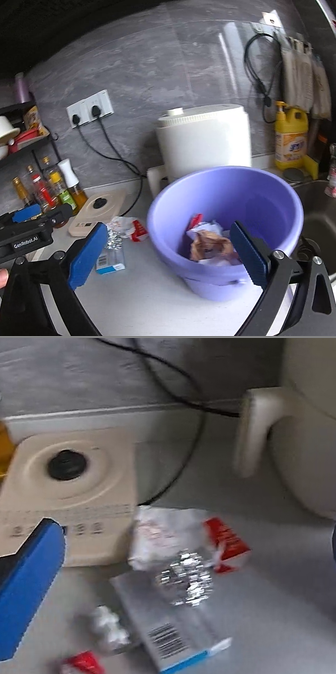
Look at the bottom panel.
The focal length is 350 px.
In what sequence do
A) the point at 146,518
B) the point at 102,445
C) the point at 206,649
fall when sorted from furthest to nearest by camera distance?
the point at 102,445
the point at 146,518
the point at 206,649

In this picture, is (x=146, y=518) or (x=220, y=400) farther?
(x=220, y=400)

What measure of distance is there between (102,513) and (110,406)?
0.614ft

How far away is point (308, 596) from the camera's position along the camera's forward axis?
12.30 inches

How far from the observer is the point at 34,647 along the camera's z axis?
0.28 metres

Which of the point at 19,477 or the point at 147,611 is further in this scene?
the point at 19,477

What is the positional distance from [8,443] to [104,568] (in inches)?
9.16

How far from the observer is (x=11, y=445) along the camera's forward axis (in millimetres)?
451

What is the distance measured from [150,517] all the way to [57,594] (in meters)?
0.13

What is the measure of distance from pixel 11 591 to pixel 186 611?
22.5 centimetres

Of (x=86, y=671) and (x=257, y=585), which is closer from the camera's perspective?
(x=86, y=671)

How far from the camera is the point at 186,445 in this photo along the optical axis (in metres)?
0.49

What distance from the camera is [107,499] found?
382 millimetres

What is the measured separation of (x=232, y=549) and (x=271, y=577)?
49 millimetres

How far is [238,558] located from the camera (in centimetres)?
34.6

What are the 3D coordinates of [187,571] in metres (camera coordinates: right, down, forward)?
(0.015, 0.053, 0.277)

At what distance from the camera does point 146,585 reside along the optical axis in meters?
0.31

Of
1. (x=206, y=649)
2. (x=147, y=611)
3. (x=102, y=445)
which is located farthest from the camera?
(x=102, y=445)

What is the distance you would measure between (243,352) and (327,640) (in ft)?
1.24

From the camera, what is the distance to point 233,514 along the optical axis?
0.40 meters

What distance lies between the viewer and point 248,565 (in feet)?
1.13

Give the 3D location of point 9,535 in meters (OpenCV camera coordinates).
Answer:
(-0.169, 0.039, 0.344)

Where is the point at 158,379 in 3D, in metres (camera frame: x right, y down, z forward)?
(-0.014, -0.172, 0.451)
